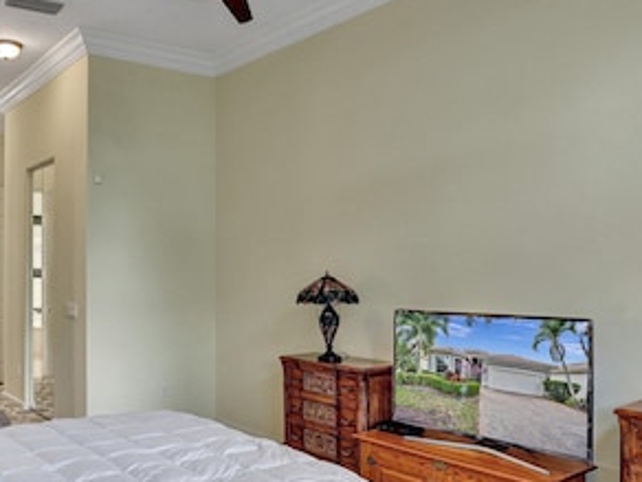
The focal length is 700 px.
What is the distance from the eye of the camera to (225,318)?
5782 mm

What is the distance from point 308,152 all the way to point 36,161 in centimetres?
272

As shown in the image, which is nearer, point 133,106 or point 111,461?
point 111,461

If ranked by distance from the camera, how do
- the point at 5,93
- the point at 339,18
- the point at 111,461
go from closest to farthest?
1. the point at 111,461
2. the point at 339,18
3. the point at 5,93

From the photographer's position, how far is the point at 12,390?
675 cm

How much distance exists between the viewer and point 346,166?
481cm

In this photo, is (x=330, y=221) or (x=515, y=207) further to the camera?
(x=330, y=221)

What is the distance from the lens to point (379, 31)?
4622mm

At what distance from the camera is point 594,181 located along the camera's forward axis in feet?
11.8

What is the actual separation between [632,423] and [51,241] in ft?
15.2

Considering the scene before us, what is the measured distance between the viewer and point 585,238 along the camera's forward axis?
362 centimetres

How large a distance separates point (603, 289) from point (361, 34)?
88.3 inches

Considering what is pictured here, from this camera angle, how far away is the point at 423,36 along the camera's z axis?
4359 millimetres

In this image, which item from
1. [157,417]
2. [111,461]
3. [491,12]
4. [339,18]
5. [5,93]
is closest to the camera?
[111,461]

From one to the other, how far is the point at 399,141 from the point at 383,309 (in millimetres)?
1044

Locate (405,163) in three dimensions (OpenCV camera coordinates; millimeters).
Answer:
(484, -464, 4429)

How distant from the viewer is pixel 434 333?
3.99m

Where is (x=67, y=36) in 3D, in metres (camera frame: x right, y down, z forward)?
(-1.97, -1.59, 5.20)

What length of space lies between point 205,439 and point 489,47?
2581mm

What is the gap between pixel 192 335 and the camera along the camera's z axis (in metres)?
5.73

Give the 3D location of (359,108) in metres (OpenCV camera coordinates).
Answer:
(0.22, -0.86, 4.73)

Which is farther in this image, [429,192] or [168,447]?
[429,192]

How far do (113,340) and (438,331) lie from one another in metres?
2.63
